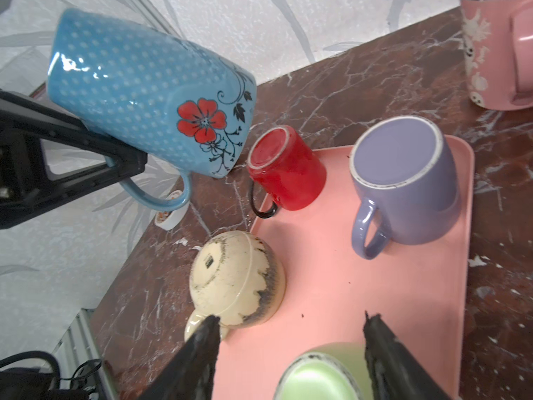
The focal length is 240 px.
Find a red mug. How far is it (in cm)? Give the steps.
Position in the image: (289, 168)
Edge pixels: (251, 178), (319, 159)
Apparent span = sqrt((319 - 251)**2 + (178 - 159)**2) = 71 px
Real span ~ 9.5 cm
Depth = focal length * real span / apparent span = 240 * 9.5 / 71 = 32.1 cm
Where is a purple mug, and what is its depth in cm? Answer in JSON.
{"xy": [405, 182], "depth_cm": 17.7}
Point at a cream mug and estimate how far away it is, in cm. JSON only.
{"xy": [238, 281], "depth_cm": 23.9}
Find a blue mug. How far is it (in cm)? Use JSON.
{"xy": [150, 92], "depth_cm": 13.5}
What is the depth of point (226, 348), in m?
0.298
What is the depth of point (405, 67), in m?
0.379
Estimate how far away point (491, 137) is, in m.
0.248
